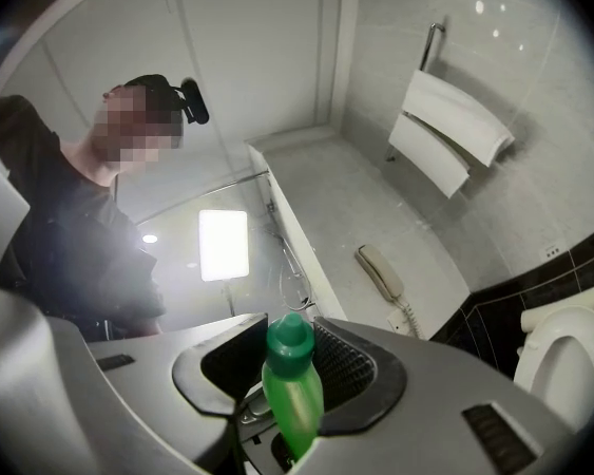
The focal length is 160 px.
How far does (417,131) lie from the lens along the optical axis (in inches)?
17.66

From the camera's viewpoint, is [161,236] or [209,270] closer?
[209,270]

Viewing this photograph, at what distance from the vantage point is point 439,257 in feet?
1.885

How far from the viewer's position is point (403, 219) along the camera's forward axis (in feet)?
2.180

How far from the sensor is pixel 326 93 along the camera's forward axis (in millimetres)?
767

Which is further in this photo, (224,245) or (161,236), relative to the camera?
(161,236)

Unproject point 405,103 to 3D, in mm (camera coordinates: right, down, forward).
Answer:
(422, -506, 431)

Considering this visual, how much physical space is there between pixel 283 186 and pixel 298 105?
1.787 ft

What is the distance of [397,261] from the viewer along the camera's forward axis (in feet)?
1.885

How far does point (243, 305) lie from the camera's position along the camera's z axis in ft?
3.293

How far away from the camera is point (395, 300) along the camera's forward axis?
19.32 inches

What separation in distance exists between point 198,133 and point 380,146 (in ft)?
3.283

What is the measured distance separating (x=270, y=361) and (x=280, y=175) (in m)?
0.821

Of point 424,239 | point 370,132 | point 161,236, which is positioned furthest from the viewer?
point 161,236

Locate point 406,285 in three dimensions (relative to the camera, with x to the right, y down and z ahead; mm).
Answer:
(416, 184, 530)

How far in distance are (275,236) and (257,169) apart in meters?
0.518

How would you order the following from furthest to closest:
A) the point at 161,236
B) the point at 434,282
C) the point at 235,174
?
the point at 161,236, the point at 235,174, the point at 434,282

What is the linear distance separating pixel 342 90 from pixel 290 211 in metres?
0.839

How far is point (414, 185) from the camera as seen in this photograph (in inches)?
25.37

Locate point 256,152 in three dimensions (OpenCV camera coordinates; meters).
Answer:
(-0.247, -0.528, 0.899)

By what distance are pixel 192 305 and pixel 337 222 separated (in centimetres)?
132.9

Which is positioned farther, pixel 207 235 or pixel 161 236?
pixel 161 236

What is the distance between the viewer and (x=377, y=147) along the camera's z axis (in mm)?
760
